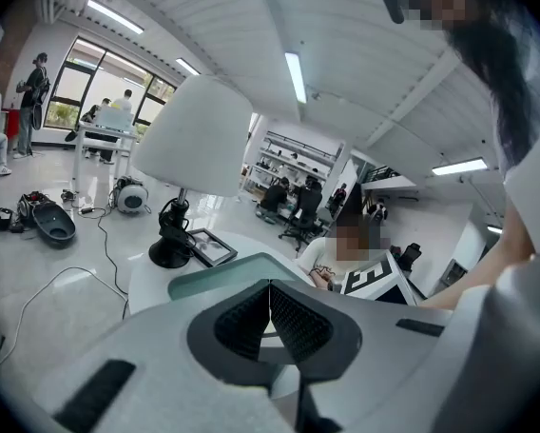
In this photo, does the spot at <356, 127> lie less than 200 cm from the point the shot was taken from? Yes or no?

No

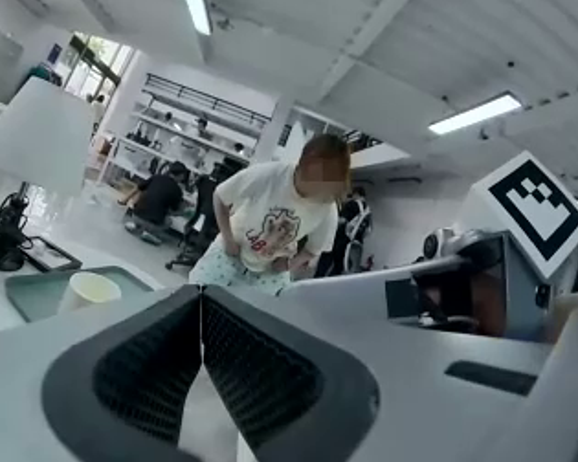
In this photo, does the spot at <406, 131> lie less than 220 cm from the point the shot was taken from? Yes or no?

No

